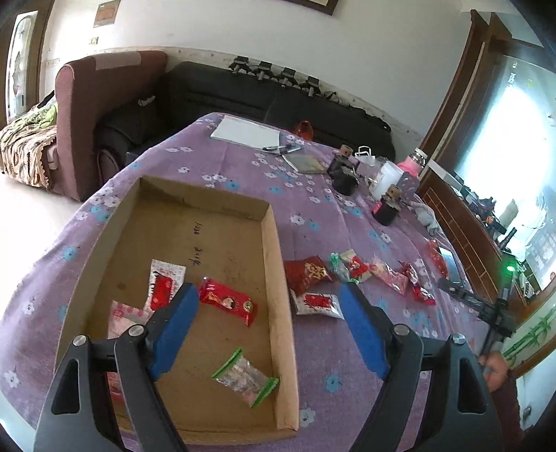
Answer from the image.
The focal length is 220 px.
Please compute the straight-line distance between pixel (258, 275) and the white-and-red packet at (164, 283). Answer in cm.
Roughly 11.5cm.
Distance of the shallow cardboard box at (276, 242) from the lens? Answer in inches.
The camera is 10.9in from the shallow cardboard box at (276, 242).
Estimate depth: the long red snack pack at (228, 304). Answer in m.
About 0.209m.
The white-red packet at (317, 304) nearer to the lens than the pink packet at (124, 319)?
No.
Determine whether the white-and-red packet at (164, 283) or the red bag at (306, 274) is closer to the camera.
The white-and-red packet, by the look of it.
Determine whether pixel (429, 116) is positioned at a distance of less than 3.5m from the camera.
Yes.
